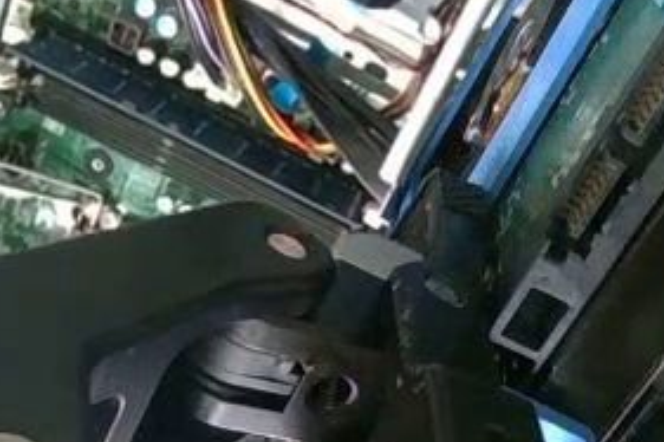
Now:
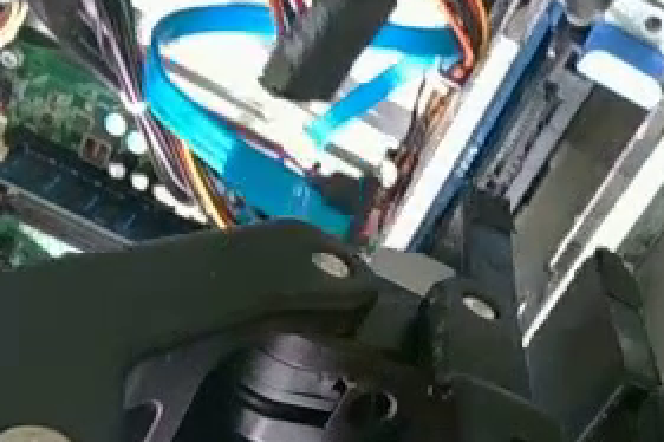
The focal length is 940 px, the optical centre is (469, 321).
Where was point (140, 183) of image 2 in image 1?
[169, 69]
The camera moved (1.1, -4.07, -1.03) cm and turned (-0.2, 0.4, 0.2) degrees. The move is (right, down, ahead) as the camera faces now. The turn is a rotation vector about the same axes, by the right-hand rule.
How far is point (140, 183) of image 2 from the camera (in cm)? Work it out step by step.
In image 1: (169, 69)
Lens distortion: small
With the camera's turn undone = (169, 69) rotated by (0.2, -0.4, -0.2) degrees = (161, 66)
Parallax in y = 66 - 183 = -117 px
Pixels from centre = 66 - 321 = -255 px
Depth = (focal length · move down - pixels from centre · move ahead) / parallax = (940 · (-4.07) - (-255) · (-1.03)) / (-117) = (-3825.8 - 262.65) / (-117) = -4088.45 / (-117) = 34.9 cm
